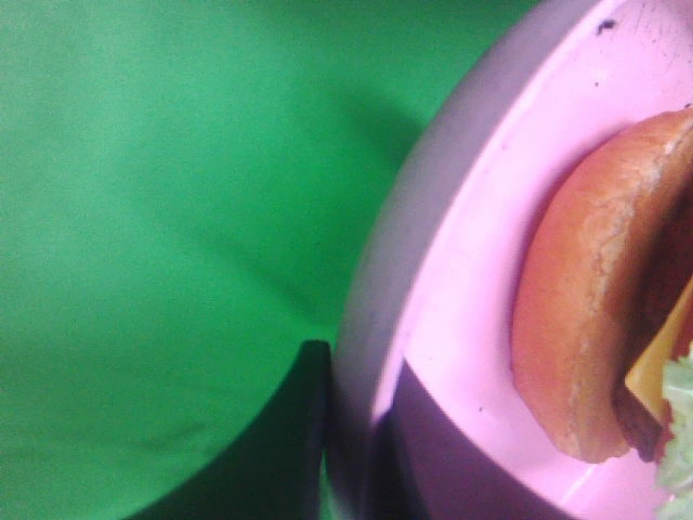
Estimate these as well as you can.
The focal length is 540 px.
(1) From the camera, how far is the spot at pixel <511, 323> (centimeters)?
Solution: 16.1
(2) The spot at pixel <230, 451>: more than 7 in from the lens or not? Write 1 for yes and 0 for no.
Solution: 0
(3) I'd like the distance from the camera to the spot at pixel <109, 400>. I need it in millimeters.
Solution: 191
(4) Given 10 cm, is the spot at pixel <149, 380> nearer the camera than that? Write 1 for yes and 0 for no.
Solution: 0
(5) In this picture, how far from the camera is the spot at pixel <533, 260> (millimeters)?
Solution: 154
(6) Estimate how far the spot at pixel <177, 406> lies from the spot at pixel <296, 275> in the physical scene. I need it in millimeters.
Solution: 72
